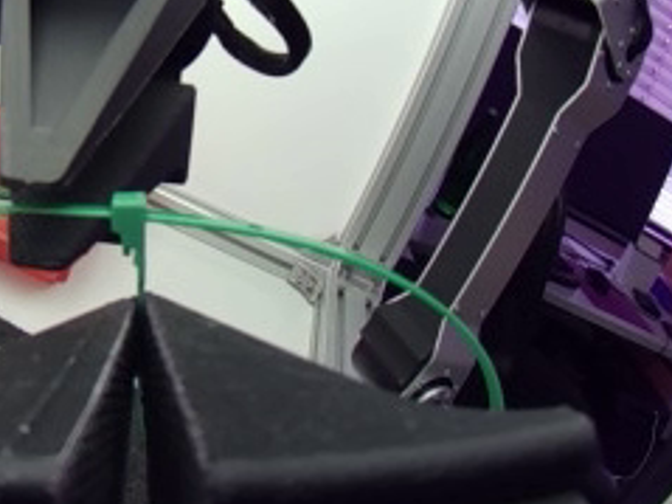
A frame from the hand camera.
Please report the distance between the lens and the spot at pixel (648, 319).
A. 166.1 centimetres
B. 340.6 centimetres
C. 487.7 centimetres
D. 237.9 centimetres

A

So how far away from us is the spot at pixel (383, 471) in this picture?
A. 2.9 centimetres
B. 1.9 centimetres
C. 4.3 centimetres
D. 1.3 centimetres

C

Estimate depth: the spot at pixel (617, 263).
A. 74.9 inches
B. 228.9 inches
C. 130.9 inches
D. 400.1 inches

A

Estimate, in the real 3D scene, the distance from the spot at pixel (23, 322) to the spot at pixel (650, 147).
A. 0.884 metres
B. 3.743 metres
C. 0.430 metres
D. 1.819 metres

D

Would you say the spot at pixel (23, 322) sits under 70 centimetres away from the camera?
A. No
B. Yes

B

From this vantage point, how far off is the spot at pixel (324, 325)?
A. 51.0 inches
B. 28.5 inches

B

